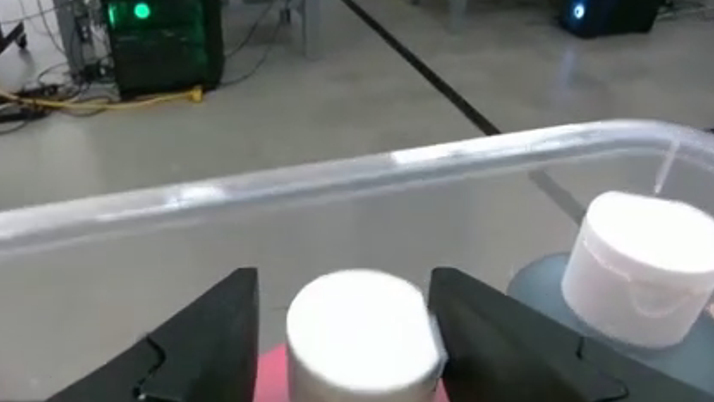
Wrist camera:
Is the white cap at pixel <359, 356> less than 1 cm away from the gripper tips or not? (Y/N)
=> N
